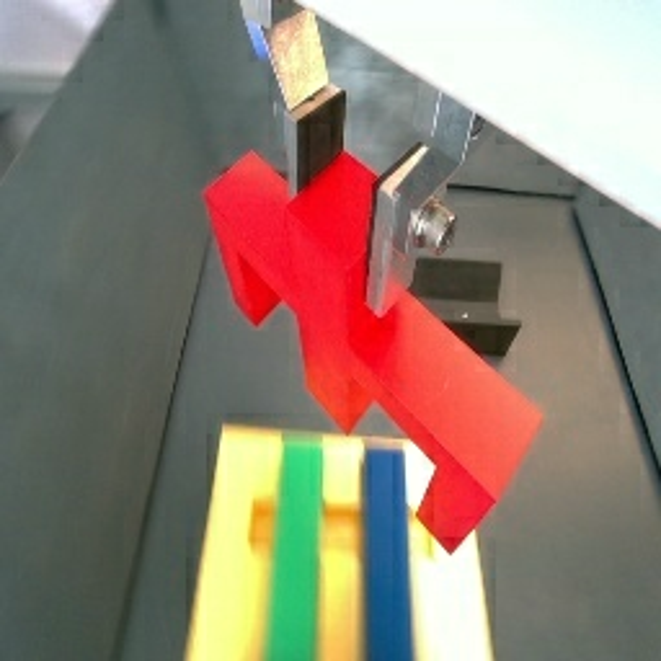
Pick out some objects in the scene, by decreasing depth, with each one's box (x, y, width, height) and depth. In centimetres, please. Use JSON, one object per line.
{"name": "black plastic bracket", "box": [411, 258, 111, 98], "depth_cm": 52.0}
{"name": "yellow block", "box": [186, 426, 307, 235], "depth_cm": 31.9}
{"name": "green bar", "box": [266, 434, 57, 227], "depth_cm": 29.6}
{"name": "blue bar", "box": [361, 449, 52, 212], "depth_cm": 29.0}

